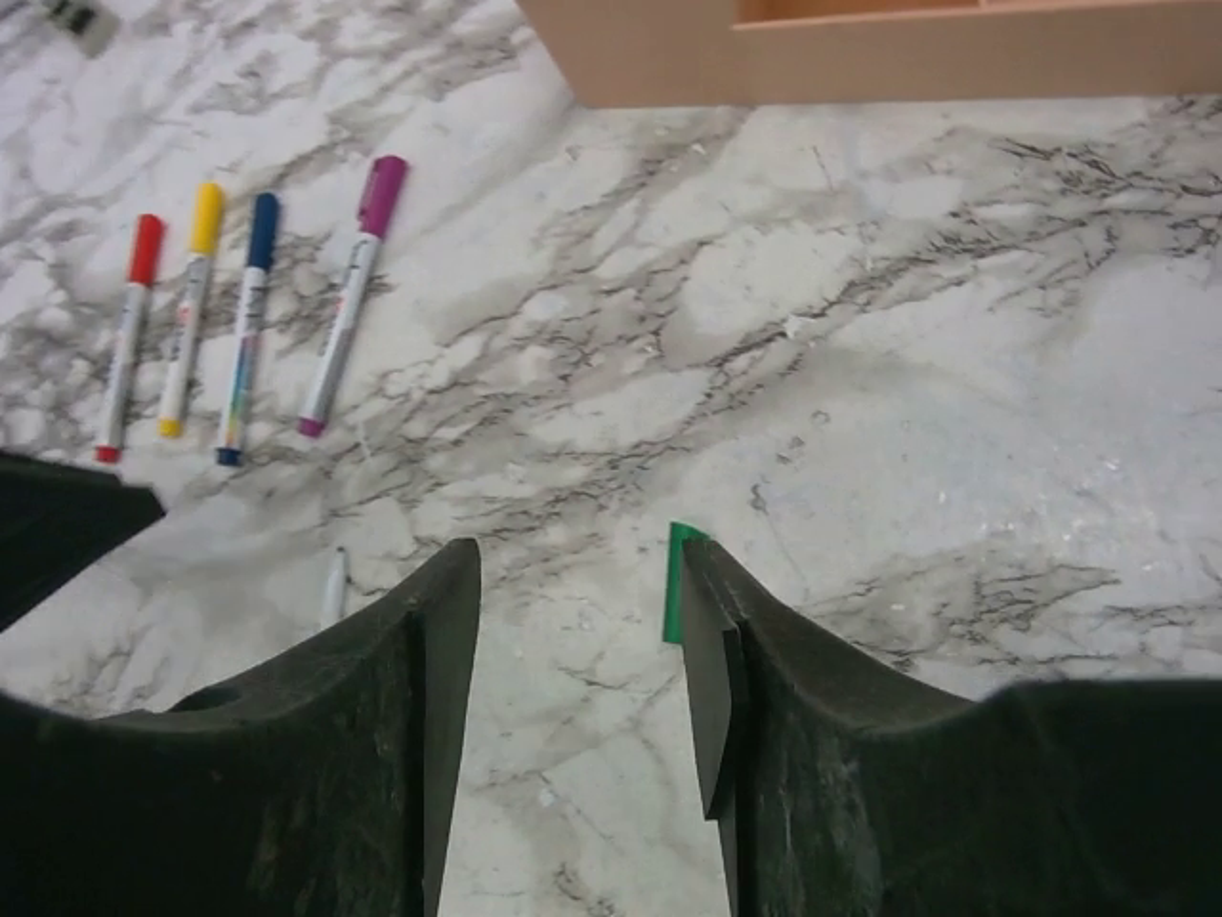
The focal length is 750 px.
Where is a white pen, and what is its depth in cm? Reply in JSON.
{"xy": [210, 199], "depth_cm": 40.5}
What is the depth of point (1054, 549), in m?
0.229
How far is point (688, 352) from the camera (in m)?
0.289
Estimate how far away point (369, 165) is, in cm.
37.7
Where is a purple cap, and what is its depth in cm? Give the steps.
Location: (388, 170)
Edge pixels: (367, 232), (393, 157)
Span in the image = sqrt((393 - 367)^2 + (232 - 157)^2) = 79 px
True span ≈ 3.9 cm
Depth = focal length * true span / span in the image = 750 * 3.9 / 79 = 37.0 cm
